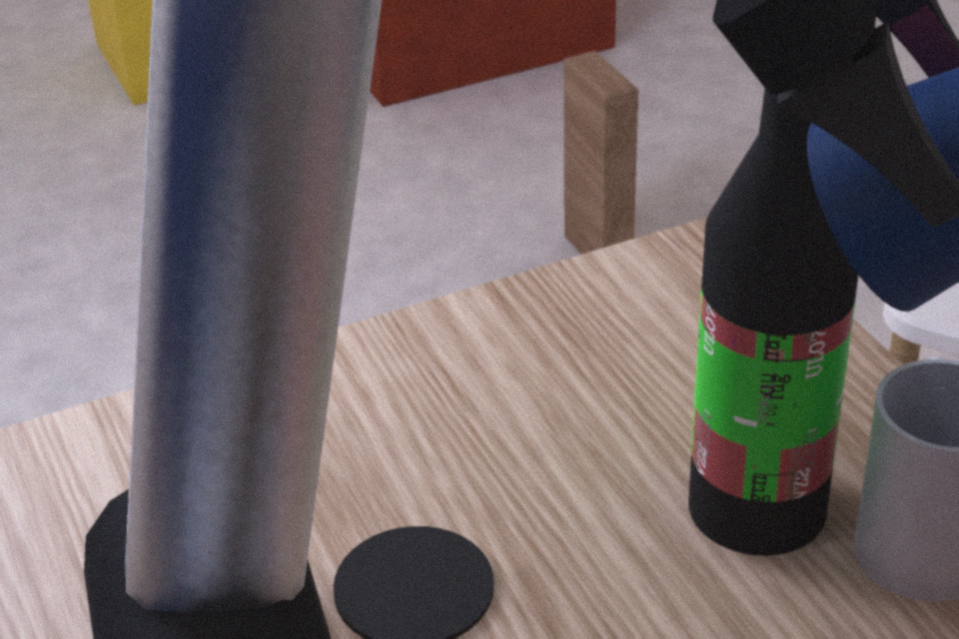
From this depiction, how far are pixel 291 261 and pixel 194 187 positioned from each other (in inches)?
1.45

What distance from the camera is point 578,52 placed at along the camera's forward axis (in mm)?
2904

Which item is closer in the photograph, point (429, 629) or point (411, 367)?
point (429, 629)

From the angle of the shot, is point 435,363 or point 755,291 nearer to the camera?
point 755,291

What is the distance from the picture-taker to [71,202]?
2591mm

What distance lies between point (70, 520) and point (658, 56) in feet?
7.033

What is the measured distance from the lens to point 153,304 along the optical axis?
509 mm

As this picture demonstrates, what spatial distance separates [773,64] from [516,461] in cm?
47.4

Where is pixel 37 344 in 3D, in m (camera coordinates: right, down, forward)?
(-0.620, 0.036, 2.300)

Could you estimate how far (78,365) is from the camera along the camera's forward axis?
7.414ft

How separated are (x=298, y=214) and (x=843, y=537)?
0.499 meters

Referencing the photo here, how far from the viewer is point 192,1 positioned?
1.462ft

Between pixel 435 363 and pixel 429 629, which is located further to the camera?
pixel 435 363

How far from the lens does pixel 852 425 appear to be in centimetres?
96.0

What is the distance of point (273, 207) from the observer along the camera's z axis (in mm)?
477

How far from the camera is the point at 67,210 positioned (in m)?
2.573

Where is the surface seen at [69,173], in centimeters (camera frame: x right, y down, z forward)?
(-66.5, -23.7, 266.0)
